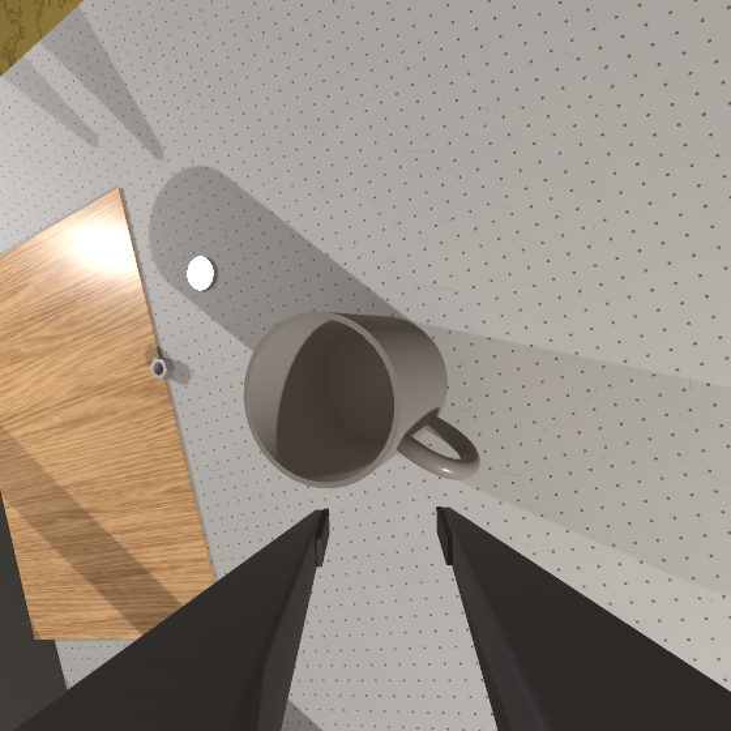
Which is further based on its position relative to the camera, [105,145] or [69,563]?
[69,563]

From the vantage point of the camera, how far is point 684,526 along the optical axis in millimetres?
243

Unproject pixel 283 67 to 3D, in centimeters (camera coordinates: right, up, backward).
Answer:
(-5.6, 20.4, -31.6)

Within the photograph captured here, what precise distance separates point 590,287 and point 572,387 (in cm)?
5.5

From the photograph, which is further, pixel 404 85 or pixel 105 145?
pixel 105 145

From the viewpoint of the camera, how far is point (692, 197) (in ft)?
0.760

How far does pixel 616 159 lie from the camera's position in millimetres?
243

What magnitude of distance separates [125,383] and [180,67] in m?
0.253

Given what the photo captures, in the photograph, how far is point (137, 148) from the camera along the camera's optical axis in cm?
37.3

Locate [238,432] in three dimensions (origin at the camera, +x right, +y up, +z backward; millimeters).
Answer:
(-97, -51, -354)

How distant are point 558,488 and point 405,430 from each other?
0.112 m

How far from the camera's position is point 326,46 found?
303mm

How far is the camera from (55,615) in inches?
17.91

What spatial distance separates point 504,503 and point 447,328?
0.111 meters

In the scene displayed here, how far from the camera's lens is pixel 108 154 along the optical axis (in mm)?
386

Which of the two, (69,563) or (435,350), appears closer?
(435,350)

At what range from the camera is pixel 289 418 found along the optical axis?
0.266m
